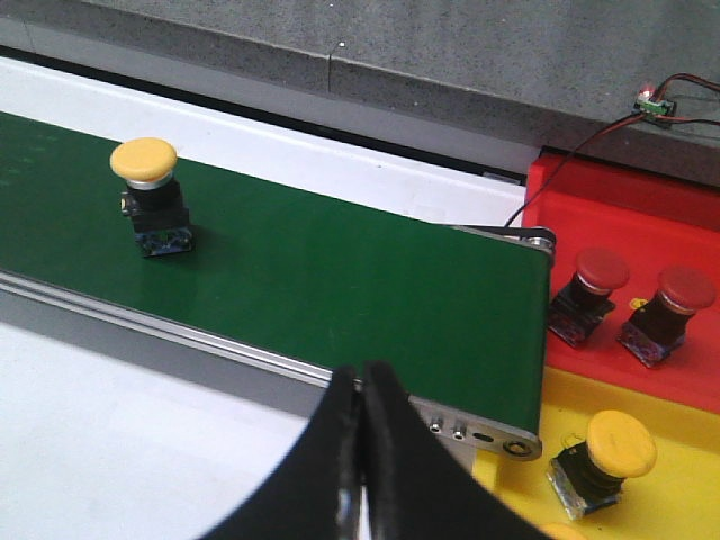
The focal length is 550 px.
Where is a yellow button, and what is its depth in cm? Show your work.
Position in the image: (621, 447)
Edges: (587, 444), (654, 444)
Span in pixels = 654 - 587 = 67 px
Real span ≈ 3.6 cm
Depth = focal length · real span / span in pixels = 550 · 3.6 / 67 = 29.6 cm
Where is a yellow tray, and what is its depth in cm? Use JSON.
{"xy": [671, 503], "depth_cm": 35.7}
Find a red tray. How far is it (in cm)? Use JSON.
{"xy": [660, 222], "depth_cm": 54.4}
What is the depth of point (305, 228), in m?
0.410
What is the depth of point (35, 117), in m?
0.588
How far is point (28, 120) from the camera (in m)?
0.473
